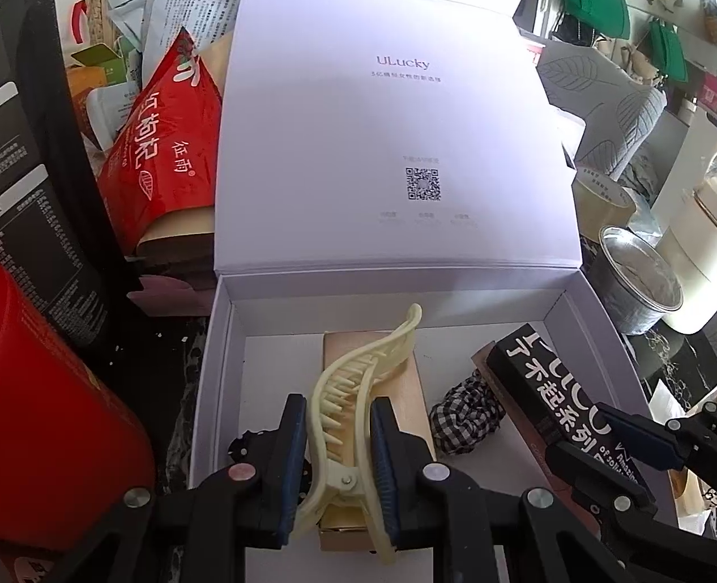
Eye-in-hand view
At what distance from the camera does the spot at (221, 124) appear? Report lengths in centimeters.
Around 17.0 cm.
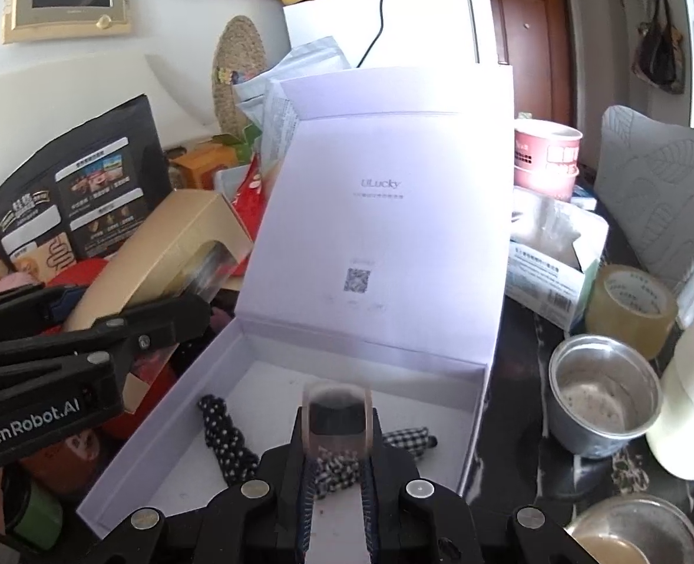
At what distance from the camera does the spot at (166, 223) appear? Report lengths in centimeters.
Around 14.6 cm.
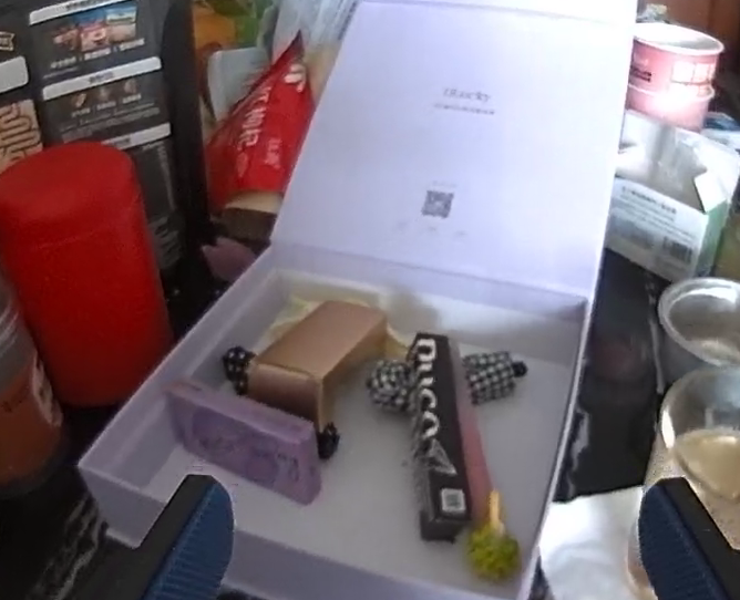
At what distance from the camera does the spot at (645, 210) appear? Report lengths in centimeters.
Around 50.9 cm.
